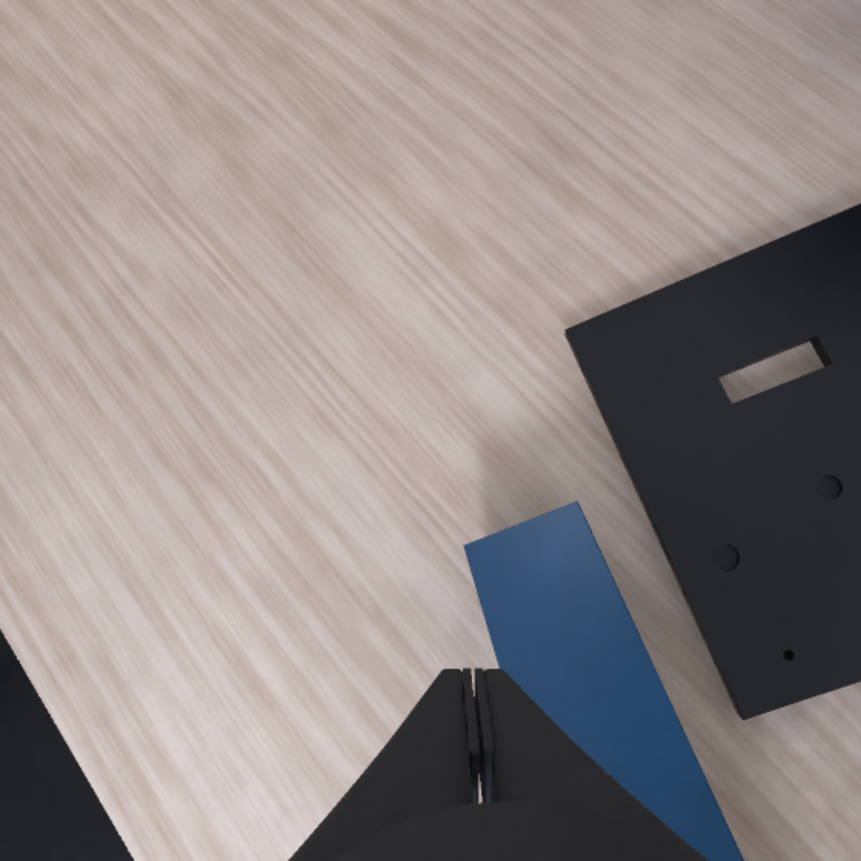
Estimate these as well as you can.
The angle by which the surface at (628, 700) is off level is 28°.
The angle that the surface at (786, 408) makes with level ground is 0°.
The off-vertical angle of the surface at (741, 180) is 90°.
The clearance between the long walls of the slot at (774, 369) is 14 millimeters.
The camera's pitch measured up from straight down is 15°.
